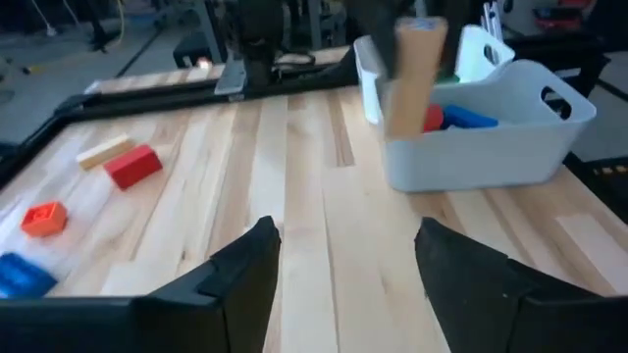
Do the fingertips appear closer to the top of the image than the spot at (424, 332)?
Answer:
yes
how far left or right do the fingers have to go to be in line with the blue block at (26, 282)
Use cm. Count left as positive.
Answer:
27.9
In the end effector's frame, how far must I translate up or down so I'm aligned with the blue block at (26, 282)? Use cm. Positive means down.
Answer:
13.4
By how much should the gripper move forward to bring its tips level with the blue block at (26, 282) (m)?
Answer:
0.143
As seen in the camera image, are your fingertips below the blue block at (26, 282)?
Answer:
no
